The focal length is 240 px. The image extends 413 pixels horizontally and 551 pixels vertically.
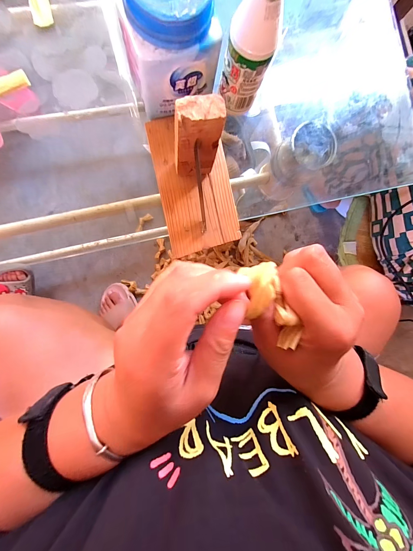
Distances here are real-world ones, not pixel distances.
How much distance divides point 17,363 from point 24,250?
1.688ft

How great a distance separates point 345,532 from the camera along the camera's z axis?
0.470 ft

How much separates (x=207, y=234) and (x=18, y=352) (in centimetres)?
30.2

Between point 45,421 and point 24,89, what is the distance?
1.258 ft

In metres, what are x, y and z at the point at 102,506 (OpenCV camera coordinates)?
(-0.069, 0.153, 0.162)

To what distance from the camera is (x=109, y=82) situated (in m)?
0.325

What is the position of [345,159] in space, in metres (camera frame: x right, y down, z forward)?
(0.306, -0.255, 0.535)

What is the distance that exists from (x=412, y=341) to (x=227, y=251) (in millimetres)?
758

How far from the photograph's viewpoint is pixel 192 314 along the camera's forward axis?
12.2 cm

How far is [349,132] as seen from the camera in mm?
361

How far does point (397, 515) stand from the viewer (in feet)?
0.497

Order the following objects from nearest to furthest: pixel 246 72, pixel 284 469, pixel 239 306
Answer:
pixel 239 306, pixel 284 469, pixel 246 72

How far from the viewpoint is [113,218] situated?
29.70 inches

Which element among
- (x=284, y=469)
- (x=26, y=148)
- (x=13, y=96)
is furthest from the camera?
(x=26, y=148)

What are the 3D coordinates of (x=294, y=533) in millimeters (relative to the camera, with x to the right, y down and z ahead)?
(54, 157, 148)

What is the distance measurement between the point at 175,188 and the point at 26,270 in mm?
539

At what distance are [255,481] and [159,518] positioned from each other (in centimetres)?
6.8

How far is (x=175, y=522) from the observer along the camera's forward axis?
0.151 meters

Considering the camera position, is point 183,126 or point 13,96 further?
point 13,96

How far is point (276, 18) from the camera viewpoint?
22.3 cm

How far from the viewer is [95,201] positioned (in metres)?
0.751

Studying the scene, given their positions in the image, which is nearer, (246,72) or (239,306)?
(239,306)
